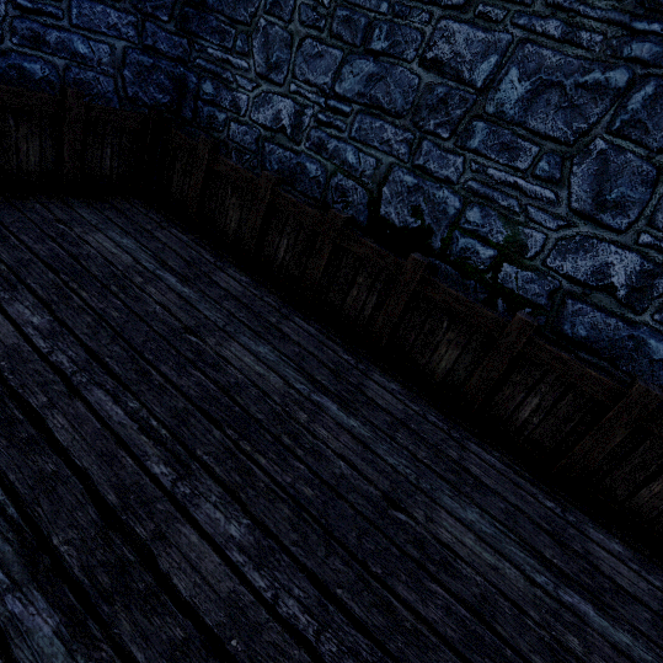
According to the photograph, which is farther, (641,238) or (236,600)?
(641,238)

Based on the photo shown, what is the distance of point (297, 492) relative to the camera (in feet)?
7.66

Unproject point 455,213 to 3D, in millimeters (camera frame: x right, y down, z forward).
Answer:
(1126, -1076, 3553)

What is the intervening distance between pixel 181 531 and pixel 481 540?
1833mm

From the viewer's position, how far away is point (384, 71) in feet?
11.7

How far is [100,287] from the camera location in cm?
326

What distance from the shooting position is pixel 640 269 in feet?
9.71

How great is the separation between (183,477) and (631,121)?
377cm

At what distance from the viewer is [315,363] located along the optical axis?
3.49 m

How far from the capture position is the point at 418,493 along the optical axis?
268 centimetres

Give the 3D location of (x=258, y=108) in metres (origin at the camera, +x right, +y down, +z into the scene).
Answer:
(-0.82, -2.52, 4.38)

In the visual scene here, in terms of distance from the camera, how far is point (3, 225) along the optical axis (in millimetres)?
3478

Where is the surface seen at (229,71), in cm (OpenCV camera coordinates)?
(-118, -300, 447)

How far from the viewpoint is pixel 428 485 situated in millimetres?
2777

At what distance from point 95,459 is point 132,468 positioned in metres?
0.19

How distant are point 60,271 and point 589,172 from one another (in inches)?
168

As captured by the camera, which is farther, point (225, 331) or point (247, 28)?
point (247, 28)

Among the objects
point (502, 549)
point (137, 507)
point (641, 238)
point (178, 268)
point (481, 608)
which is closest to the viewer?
point (137, 507)

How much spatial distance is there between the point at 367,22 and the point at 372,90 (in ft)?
1.85

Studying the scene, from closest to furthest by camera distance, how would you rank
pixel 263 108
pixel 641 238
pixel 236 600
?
pixel 236 600 → pixel 641 238 → pixel 263 108

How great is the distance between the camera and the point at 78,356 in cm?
257

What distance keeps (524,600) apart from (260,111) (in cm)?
493

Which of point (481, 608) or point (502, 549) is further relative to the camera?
point (502, 549)
